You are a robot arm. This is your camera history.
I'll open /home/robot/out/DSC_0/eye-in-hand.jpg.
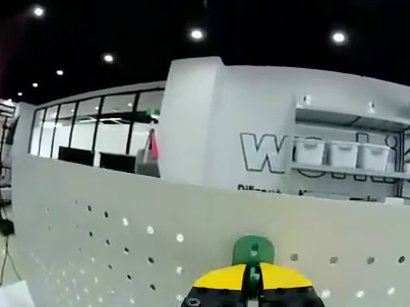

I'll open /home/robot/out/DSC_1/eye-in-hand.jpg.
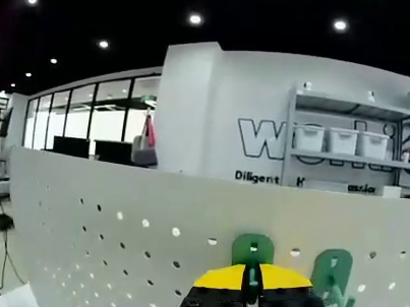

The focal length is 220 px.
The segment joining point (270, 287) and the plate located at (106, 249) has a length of 15 cm.
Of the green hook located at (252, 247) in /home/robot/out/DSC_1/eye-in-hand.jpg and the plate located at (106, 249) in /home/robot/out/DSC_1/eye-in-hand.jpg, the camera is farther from the plate.
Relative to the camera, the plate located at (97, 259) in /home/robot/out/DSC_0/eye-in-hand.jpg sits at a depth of 18 cm.
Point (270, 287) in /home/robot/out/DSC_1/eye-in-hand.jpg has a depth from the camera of 8 cm.
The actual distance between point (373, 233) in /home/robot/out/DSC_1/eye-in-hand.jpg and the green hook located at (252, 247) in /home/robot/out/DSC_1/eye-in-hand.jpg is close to 8 cm.
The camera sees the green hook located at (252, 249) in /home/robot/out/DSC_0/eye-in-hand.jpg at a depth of 12 cm.
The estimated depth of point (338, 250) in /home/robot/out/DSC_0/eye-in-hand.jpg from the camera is 10 cm.
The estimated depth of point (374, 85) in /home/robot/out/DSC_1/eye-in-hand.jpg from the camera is 203 cm.
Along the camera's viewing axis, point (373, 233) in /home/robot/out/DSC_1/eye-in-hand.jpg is 9 cm out.
